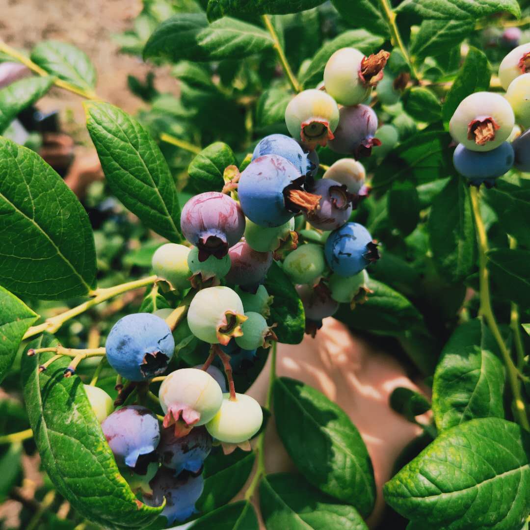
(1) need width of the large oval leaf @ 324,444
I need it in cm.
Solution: The large oval leaf @ 324,444: about 1.8 centimeters.
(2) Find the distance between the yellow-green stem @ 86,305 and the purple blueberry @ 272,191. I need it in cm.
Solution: Just about 5.6 centimeters.
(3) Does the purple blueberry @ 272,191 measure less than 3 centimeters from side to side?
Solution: Yep.
